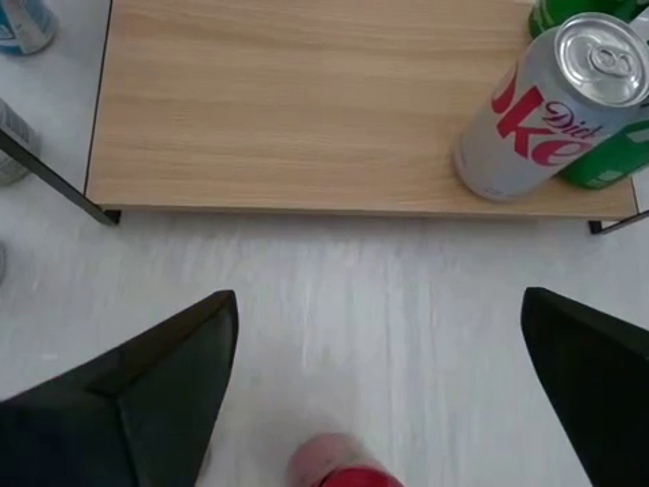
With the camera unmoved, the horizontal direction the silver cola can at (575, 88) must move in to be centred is left.
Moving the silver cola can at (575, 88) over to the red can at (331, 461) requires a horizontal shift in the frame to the left.
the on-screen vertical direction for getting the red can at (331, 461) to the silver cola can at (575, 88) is up
